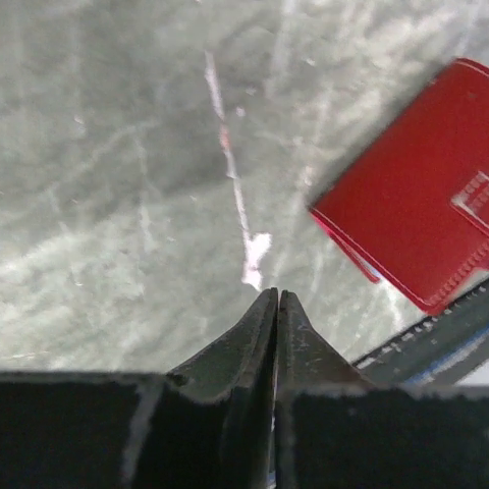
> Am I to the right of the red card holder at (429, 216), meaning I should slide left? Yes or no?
no
